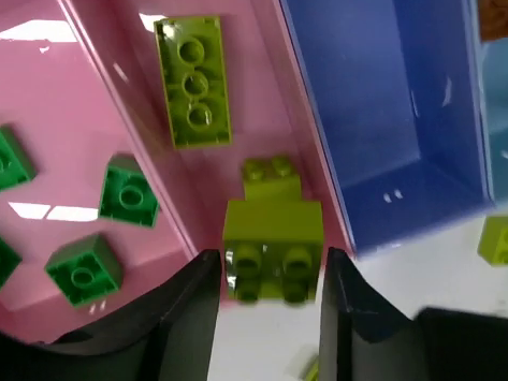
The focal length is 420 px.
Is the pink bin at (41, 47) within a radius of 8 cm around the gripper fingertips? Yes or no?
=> No.
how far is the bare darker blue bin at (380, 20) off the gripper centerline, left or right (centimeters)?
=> 6.5 cm to the right.
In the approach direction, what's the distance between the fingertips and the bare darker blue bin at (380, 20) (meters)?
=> 0.149 m.
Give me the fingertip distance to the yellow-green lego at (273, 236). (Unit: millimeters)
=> 14 mm.
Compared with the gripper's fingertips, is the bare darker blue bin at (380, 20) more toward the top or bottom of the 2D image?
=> Top.
